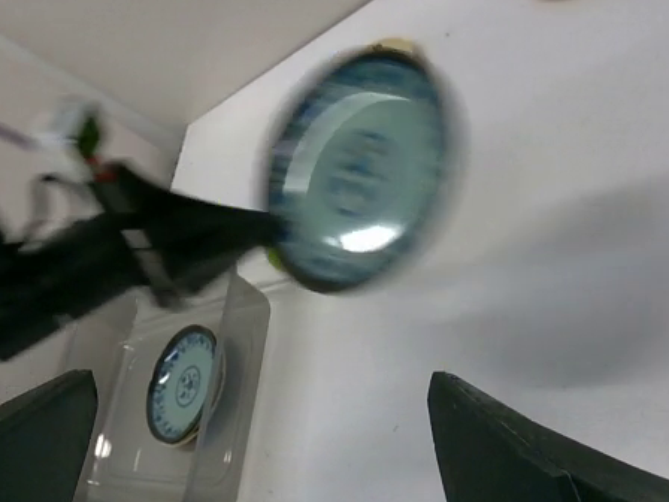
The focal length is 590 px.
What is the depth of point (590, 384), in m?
0.398
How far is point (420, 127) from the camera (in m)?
0.332
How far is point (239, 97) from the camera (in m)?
0.993
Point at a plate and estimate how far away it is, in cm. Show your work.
Location: (360, 156)
Endpoints: (346, 289), (370, 48)
Span in pixels = √((370 - 346)² + (289 - 48)²) = 242 px
Physical span ≈ 14.5 cm
Distance from the camera = focal length × physical span / span in pixels = 590 × 14.5 / 242 = 35.4 cm
